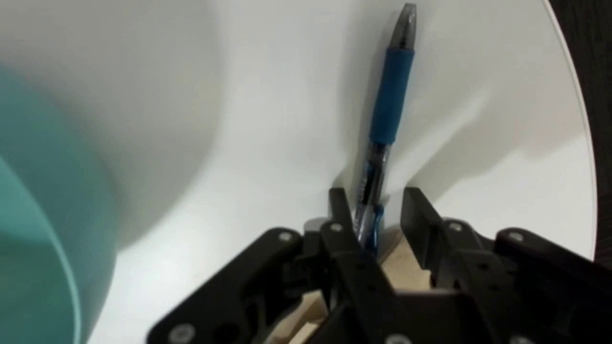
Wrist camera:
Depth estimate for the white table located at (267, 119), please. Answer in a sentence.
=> That's 0.151 m.
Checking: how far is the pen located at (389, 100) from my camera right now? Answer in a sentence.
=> Its depth is about 0.139 m.
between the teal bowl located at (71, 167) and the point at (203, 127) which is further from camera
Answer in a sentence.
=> It would be the point at (203, 127).
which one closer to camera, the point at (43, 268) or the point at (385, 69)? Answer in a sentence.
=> The point at (385, 69) is in front.
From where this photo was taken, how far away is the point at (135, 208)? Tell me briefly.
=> Around 0.171 m.
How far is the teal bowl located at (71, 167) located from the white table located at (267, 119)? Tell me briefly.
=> approx 0.073 m
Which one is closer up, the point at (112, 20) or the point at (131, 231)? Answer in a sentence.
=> It looks like the point at (112, 20) is nearer.
